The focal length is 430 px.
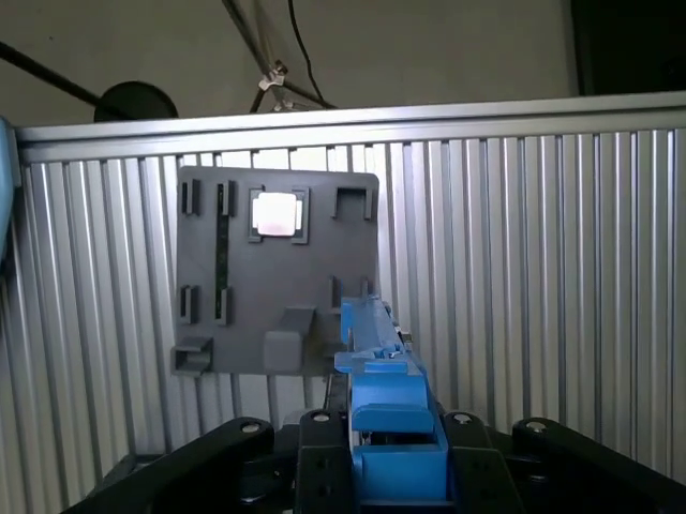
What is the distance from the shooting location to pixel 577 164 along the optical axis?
1.470 feet

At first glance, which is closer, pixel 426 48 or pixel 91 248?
pixel 91 248

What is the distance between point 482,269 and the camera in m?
0.450

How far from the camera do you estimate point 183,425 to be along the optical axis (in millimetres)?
460

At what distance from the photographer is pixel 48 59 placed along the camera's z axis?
4.063 ft

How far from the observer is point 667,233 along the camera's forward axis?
1.486ft

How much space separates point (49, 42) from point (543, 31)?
1457 mm

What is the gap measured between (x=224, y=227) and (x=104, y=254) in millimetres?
137

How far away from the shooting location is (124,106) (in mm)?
1221

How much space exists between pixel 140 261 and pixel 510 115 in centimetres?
42.2

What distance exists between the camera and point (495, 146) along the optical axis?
0.443m

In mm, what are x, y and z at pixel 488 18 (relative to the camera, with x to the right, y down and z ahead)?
(431, -722, 1239)

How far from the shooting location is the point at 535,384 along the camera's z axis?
18.07 inches

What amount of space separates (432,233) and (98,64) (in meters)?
1.265

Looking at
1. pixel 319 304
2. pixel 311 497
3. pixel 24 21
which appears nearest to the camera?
pixel 311 497

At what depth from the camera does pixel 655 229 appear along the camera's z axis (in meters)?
0.452

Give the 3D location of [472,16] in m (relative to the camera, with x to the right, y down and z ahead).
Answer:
(0.383, -0.727, 1.238)

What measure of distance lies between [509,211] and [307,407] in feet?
0.989

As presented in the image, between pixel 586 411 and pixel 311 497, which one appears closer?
pixel 311 497

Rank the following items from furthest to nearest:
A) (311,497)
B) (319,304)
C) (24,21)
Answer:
(24,21), (319,304), (311,497)

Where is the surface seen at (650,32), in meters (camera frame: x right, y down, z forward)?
(0.852, -0.638, 1.163)

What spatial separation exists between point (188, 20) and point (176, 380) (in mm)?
1171

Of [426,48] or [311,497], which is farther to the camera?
[426,48]
